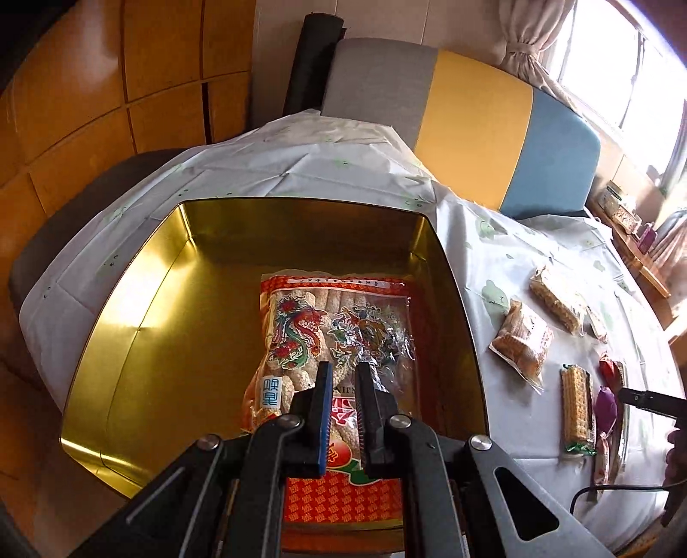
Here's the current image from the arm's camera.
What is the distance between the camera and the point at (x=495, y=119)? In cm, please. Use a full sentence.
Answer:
In camera coordinates, the point at (x=495, y=119) has a depth of 64.4 cm.
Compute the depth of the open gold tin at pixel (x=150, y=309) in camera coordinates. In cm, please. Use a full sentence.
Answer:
The z-distance from the camera to the open gold tin at pixel (x=150, y=309) is 21.1 cm.
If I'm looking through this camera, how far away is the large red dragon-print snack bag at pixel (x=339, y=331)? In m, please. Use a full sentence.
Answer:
From the viewpoint of this photo, the large red dragon-print snack bag at pixel (x=339, y=331) is 0.197 m away.
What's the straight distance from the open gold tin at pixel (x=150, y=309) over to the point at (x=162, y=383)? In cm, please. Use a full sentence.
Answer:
Measured point to point, the open gold tin at pixel (x=150, y=309) and the point at (x=162, y=383) are 8.2 cm apart.
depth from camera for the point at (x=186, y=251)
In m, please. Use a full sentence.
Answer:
From the viewpoint of this photo, the point at (x=186, y=251) is 0.266 m away.
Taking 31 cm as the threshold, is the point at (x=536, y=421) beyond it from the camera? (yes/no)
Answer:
no
